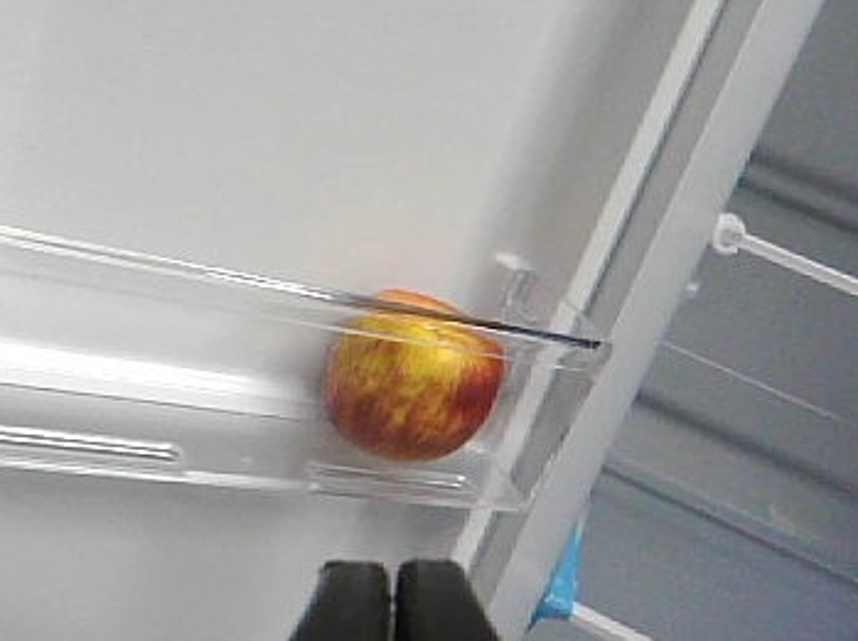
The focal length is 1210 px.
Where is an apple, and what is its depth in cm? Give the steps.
Position in the image: (411, 379)
Endpoints: (339, 334), (481, 428)
Size in pixels = √((481 - 339)² + (428 - 334)²) = 170 px
Physical size ≈ 7.1 cm
Depth = focal length × physical size / size in pixels = 1210 × 7.1 / 170 = 50.5 cm
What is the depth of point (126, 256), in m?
0.484
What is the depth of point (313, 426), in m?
0.519
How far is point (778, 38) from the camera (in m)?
0.553
